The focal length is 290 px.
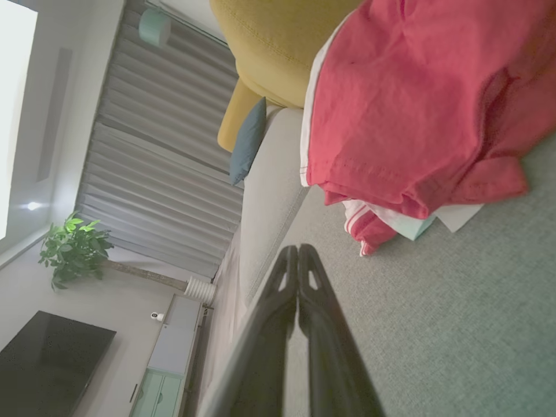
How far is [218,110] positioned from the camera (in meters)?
3.742

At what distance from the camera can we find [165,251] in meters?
4.329

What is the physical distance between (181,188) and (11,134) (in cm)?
176.8

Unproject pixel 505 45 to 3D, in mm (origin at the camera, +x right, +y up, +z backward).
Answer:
(100, 72, -121)

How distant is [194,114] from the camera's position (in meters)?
3.742

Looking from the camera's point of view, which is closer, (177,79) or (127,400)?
(127,400)

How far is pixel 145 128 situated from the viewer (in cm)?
375.6

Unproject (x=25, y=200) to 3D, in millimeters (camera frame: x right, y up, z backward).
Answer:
(-2917, 95, -3393)

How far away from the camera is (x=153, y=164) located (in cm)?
389.0

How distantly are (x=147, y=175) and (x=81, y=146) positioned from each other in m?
0.805

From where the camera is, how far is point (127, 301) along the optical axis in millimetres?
3368

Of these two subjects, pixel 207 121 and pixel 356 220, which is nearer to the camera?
pixel 356 220

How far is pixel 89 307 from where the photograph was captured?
3067 mm

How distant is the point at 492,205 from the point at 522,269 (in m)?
0.039

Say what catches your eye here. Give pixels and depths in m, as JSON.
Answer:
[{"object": "garment", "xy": [423, 116], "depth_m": 0.164}]

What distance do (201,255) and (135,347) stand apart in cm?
171.2

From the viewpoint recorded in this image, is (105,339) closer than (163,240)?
Yes

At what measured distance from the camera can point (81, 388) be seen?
222.9cm
